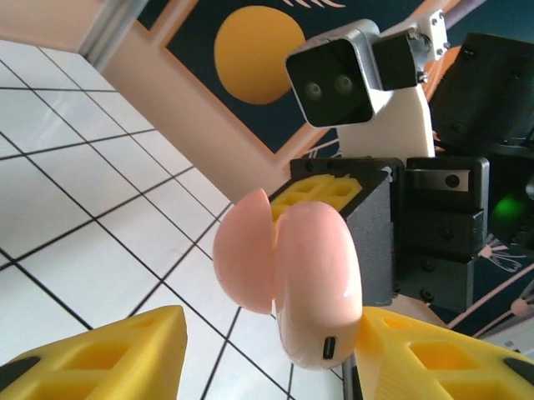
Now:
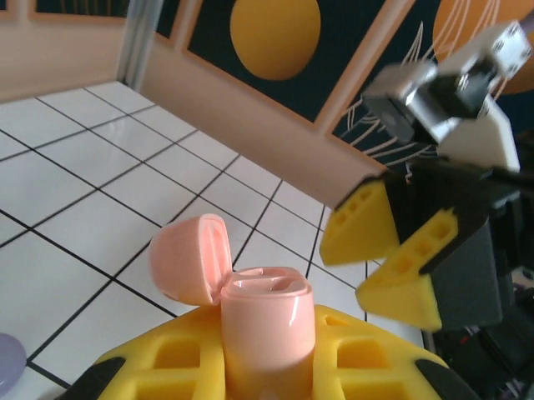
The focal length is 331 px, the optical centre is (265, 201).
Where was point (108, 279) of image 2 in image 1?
[8, 261]
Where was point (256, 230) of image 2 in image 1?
[197, 246]
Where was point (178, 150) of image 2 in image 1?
[130, 142]
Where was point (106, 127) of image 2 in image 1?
[53, 94]
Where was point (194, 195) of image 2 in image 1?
[137, 192]
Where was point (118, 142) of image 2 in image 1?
[64, 113]
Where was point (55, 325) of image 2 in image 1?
out of view
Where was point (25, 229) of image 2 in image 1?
out of view
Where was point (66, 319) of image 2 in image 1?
out of view
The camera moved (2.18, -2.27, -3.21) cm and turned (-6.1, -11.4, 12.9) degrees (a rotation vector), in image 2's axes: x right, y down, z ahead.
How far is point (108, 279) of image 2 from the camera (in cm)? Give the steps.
In image 1: (8, 261)
Lens distortion: small
Without the rotation = (8, 261) rotated by (6.1, 11.4, -12.9) degrees = (117, 262)
Disparity in y = 262 − 279 = -17 px
Pixels from centre = 262 − 201 = 61 px
Depth = (focal length × move down − pixels from centre × move ahead) / disparity = (331 × (-2.27) − 61 × (-3.21)) / (-17) = (-751.37 − (-195.81)) / (-17) = -555.56 / (-17) = 32.7 cm
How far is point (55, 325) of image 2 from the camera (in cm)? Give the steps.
In image 1: out of view, so can't triangulate
Depth by eye ≈ 28.0 cm
